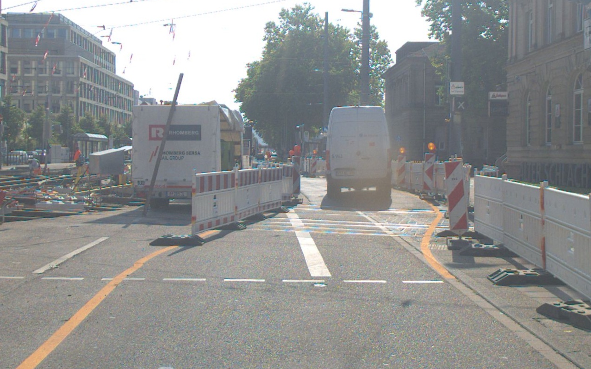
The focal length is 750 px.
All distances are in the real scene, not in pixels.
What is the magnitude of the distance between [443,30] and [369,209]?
164 ft

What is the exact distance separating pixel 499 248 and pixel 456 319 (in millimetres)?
4196

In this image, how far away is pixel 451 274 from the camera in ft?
30.5

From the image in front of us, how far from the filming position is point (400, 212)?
59.6 ft

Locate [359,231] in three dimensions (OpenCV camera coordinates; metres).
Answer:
(1.16, 0.82, 13.64)

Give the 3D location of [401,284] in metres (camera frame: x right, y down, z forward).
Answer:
(1.20, 1.07, 8.50)

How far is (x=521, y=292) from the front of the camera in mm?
8026

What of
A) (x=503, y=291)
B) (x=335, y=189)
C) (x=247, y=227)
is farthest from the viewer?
(x=335, y=189)

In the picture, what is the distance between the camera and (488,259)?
402 inches

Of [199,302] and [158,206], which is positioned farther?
[158,206]

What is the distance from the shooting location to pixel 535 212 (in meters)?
9.16

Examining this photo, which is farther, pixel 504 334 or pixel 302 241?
pixel 302 241

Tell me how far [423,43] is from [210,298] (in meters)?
69.0

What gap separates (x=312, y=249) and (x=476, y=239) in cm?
259

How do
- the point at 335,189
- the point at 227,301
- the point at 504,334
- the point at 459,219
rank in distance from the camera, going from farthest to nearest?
the point at 335,189
the point at 459,219
the point at 227,301
the point at 504,334

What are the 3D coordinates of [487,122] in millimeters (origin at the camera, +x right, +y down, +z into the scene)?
(17519, -5423, 68285)

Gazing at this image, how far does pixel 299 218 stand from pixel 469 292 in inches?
334

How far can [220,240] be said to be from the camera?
1228cm

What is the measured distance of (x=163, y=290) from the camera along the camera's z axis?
26.4 feet

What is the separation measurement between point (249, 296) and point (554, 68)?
1121 inches

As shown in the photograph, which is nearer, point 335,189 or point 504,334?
point 504,334

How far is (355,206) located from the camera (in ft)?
64.6

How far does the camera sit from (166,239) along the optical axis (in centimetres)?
1257
